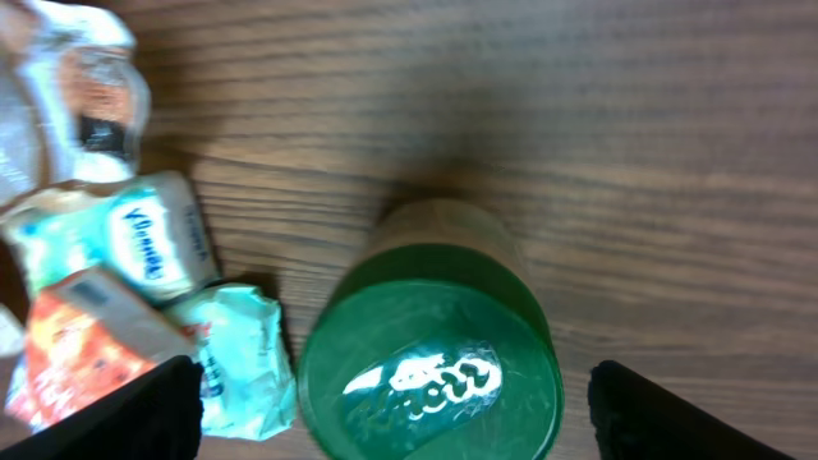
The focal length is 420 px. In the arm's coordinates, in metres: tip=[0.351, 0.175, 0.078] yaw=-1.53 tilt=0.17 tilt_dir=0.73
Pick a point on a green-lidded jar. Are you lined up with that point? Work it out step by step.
Green-lidded jar: at (430, 381)
Where the gripper would land: (404, 380)
Error right in the picture ≈ 0.006 m
Error up in the picture ≈ 0.000 m
Picture right, in the arm's axes = (cos(yaw), sin(yaw)) = (cos(-1.53), sin(-1.53)) = (0.041, -0.999)
Picture up, in the arm's axes = (-sin(yaw), cos(yaw)) = (0.999, 0.041)
Move = error right × picture right + error up × picture up = 0.006 × (0.041, -0.999) + 0.000 × (0.999, 0.041) = (0.000, -0.006) m
Target = tip + move = (0.351, 0.175) + (0.000, -0.006) = (0.351, 0.169) m
Length of the move = √(0.000² + (-0.006)²) = 0.006 m
Lined up (within 0.02 m)? 0.006 < 0.02, so yes
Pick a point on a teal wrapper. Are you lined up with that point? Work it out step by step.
Teal wrapper: at (225, 317)
Where the gripper would land: (404, 380)
Error right in the picture ≈ -0.084 m
Error up in the picture ≈ -0.027 m, ignoring height (the point only appears above the landing spot because of the viewpoint)
Picture right, in the arm's axes = (cos(yaw), sin(yaw)) = (cos(-1.53), sin(-1.53)) = (0.041, -0.999)
Picture up, in the arm's axes = (-sin(yaw), cos(yaw)) = (0.999, 0.041)
Move = error right × picture right + error up × picture up = -0.084 × (0.041, -0.999) + (-0.027) × (0.999, 0.041) = (-0.030, 0.083) m
Target = tip + move = (0.351, 0.175) + (-0.030, 0.083) = (0.321, 0.258) m
Length of the move = √((-0.030)² + 0.083²) = 0.088 m
Lined up (within 0.02 m)? 0.088 ≥ 0.02, so no
